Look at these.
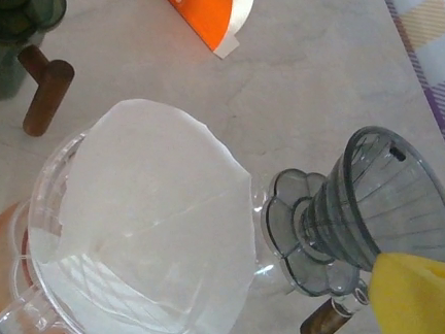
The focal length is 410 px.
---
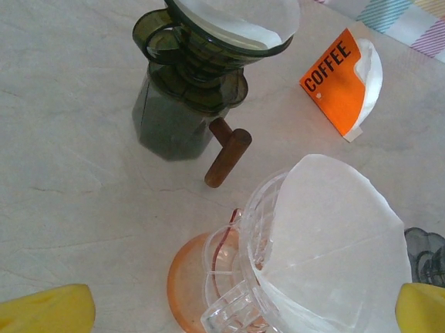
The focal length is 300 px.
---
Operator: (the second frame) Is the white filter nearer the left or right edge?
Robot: right
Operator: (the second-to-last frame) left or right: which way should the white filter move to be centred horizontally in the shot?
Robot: right
